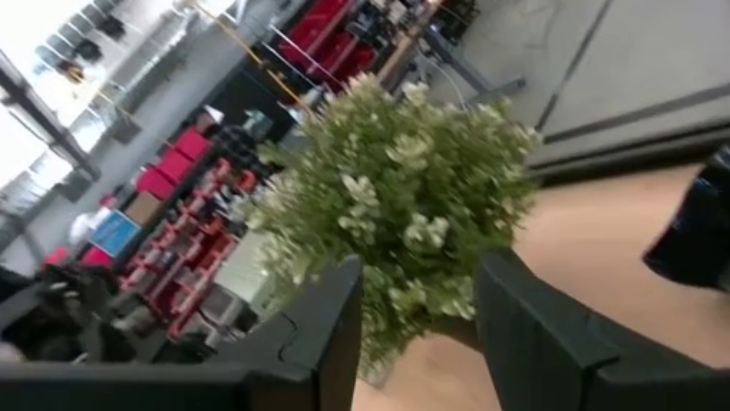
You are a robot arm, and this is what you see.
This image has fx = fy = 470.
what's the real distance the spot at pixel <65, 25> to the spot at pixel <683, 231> 386 centimetres
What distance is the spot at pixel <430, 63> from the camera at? 332 centimetres
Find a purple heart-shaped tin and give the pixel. not in frame
